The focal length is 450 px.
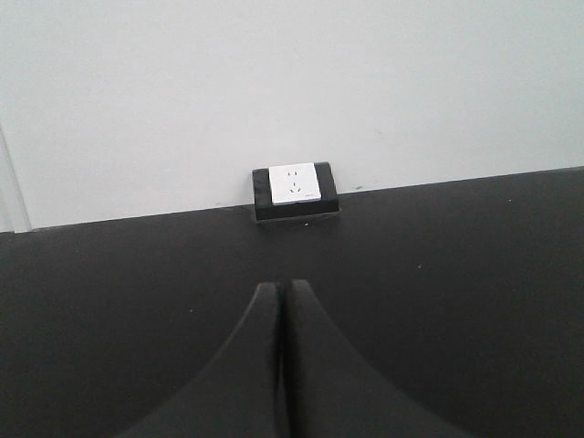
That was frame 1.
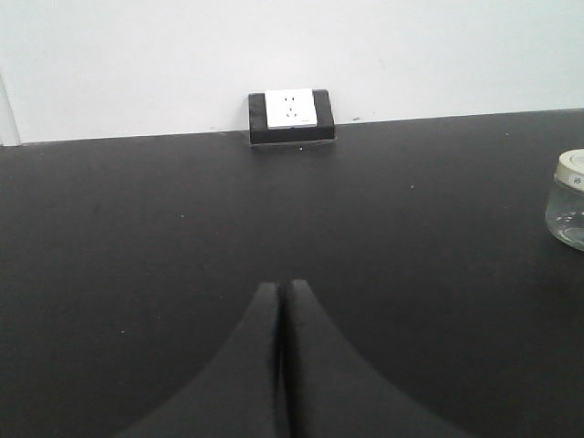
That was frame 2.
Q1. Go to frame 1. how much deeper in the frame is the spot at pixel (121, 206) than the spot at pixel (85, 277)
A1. The difference in camera distance, the spot at pixel (121, 206) minus the spot at pixel (85, 277), is 7.8 inches.

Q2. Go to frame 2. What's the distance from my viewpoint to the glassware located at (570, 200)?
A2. Along the camera's viewing axis, the glassware located at (570, 200) is 16.4 inches out.

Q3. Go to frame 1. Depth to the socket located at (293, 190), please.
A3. Seen from the camera, the socket located at (293, 190) lies at a depth of 30.7 inches.

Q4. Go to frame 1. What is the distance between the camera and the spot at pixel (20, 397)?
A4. Along the camera's viewing axis, the spot at pixel (20, 397) is 16.7 inches out.

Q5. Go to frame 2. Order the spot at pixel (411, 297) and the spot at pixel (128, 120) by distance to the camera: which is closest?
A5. In the comparison between the spot at pixel (411, 297) and the spot at pixel (128, 120), the closer to the camera is the spot at pixel (411, 297).

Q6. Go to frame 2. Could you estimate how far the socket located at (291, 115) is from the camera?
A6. The scene depth at the socket located at (291, 115) is 30.2 inches.

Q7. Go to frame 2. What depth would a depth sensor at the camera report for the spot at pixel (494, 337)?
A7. The distance between the camera and the spot at pixel (494, 337) comes out to 13.3 inches.

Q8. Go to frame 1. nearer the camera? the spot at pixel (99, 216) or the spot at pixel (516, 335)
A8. Weighing the spot at pixel (99, 216) against the spot at pixel (516, 335) for camera distance, the nearer is the spot at pixel (516, 335).

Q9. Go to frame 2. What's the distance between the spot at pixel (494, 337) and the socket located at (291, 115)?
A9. The straight-line distance between the spot at pixel (494, 337) and the socket located at (291, 115) is 20.3 inches.

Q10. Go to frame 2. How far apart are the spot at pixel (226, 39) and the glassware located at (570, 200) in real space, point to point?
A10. Measured in 3D, the distance from the spot at pixel (226, 39) to the glassware located at (570, 200) is 22.5 inches.

